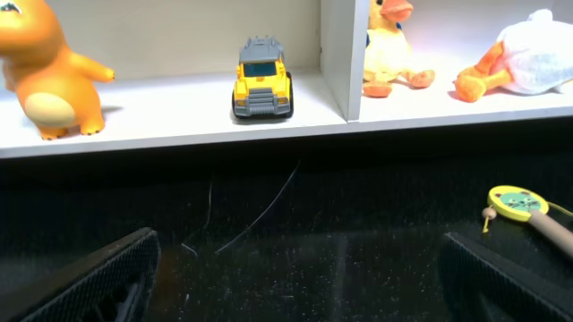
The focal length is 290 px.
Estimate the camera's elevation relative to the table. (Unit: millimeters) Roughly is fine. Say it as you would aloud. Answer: two hundred thirty-one millimetres
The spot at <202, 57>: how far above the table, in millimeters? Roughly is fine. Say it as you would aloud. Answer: one hundred twenty-seven millimetres
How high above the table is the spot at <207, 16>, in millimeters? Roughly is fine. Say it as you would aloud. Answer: one hundred eighty-two millimetres
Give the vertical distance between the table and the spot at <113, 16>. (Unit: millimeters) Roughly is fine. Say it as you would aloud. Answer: one hundred ninety-one millimetres
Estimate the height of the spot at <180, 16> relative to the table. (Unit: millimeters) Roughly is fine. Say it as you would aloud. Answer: one hundred eighty-five millimetres
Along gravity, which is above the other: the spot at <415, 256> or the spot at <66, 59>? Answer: the spot at <66, 59>
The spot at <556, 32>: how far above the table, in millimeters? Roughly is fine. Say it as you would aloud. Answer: one hundred sixty-four millimetres
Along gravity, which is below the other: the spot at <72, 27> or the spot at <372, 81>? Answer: the spot at <372, 81>
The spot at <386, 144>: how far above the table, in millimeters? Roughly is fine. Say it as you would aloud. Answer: zero millimetres
